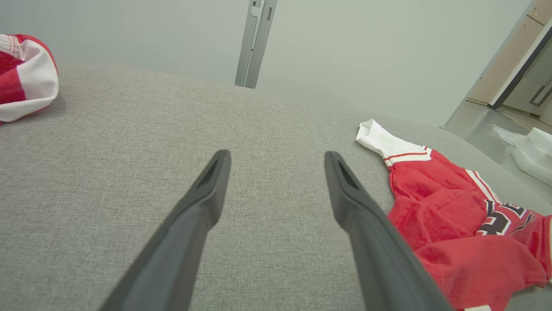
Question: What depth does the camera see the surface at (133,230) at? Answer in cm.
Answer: approx. 18.0 centimetres

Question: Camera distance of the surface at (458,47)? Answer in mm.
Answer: approx. 887 millimetres

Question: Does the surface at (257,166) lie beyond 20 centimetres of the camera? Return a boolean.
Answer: true

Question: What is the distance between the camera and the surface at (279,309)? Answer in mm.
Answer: approx. 175 millimetres

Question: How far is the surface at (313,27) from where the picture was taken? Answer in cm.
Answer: approx. 72.9 centimetres

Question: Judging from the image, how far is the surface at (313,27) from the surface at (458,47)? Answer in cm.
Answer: approx. 61.1 centimetres

